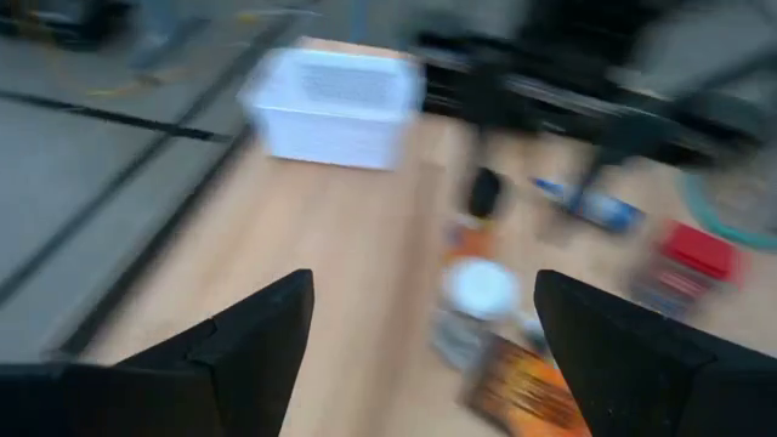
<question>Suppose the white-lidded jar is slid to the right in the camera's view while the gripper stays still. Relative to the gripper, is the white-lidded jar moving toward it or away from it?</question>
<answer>away from it</answer>
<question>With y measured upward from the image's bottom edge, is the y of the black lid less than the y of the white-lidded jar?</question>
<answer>no</answer>
